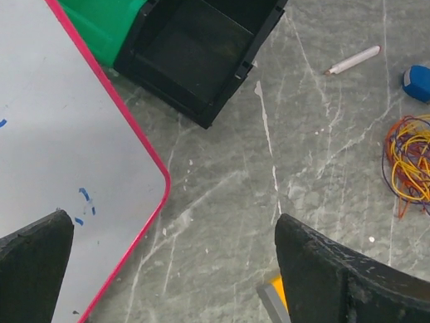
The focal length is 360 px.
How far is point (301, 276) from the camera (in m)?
0.11
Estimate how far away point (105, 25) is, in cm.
42.2
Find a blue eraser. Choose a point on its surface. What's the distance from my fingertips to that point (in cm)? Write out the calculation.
Where the fingertips would meet: pixel (172, 217), depth ≈ 14.9 cm
Blue eraser: pixel (421, 83), depth ≈ 49.9 cm
Ahead = object depth - fingertip depth = 49.9 - 14.9 = 35.0 cm
Right of the fingertips ≈ 33.6 cm
Down from the fingertips ≈ -14.7 cm
Distance = √(ahead² + right² + down²) = √(35.0² + 33.6² + (-14.7)²) = 50.7 cm
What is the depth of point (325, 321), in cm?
9.4
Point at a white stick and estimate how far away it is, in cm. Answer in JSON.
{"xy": [352, 60], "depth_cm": 49.4}
